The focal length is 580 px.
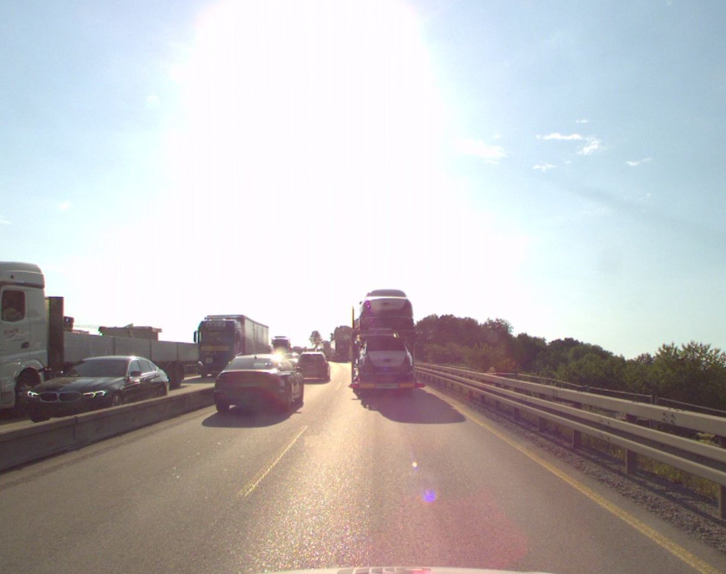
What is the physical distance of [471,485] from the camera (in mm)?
6411

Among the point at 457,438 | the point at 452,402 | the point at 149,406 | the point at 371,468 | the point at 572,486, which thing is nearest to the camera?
the point at 572,486

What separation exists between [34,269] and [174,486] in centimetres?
1070

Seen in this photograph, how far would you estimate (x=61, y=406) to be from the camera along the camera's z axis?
1247cm

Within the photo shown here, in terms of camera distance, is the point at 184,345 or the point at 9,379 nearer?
the point at 9,379

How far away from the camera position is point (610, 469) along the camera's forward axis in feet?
23.7

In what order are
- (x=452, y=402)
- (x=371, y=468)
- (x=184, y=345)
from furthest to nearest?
1. (x=184, y=345)
2. (x=452, y=402)
3. (x=371, y=468)

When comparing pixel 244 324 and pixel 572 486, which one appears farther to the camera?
pixel 244 324

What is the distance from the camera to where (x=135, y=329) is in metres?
23.5

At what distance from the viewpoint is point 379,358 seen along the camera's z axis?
1921 cm

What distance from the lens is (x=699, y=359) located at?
55728mm

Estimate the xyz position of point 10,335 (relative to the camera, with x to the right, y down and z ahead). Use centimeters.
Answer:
(-805, 114, 1351)

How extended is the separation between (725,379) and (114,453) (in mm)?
58415

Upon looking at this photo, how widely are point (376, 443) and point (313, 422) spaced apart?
3314 mm

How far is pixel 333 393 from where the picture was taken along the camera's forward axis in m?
21.3

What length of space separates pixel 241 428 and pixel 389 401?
23.2ft

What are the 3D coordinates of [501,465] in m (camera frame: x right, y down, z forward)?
(1.85, 2.34, 7.50)

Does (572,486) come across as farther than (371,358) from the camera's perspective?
No

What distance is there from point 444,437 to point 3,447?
667 cm

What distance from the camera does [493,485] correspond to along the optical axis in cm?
635

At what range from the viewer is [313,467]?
7558 mm

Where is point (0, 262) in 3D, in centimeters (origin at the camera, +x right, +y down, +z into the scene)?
(-841, -51, 1392)

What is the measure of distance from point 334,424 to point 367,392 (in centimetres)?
961
